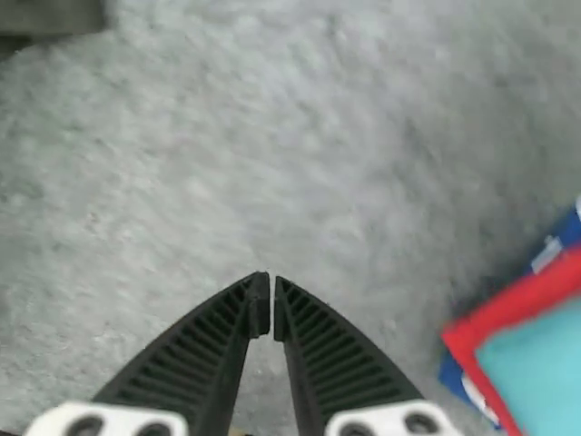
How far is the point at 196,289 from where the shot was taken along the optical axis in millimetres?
230

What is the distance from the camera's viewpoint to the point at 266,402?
0.251m

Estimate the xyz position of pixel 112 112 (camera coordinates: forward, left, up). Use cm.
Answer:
(20.3, 9.3, 5.3)

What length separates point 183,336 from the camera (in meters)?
0.099

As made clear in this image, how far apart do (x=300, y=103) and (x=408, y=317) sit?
136 mm

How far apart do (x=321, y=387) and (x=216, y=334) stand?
3.1cm

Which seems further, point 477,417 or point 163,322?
point 477,417

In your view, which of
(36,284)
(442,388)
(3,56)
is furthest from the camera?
(442,388)

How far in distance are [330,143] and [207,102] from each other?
0.215 ft

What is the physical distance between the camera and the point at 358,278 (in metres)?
0.232

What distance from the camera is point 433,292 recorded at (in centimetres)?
23.6

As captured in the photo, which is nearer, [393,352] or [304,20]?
[304,20]

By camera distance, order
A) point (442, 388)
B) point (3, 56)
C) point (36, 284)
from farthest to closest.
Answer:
1. point (442, 388)
2. point (36, 284)
3. point (3, 56)

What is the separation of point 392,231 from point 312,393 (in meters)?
0.150

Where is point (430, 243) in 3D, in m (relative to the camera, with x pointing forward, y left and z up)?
(0.228, -0.073, -0.014)

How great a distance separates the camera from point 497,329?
7.85 inches

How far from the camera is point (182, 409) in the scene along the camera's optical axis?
7.8cm

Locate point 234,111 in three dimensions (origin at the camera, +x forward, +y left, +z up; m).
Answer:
(0.206, 0.033, 0.054)

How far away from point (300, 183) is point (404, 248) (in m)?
0.069

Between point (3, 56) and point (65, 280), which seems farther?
point (65, 280)

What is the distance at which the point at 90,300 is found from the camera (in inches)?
9.00

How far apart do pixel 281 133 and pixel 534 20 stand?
0.136 m

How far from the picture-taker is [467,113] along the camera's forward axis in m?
0.211
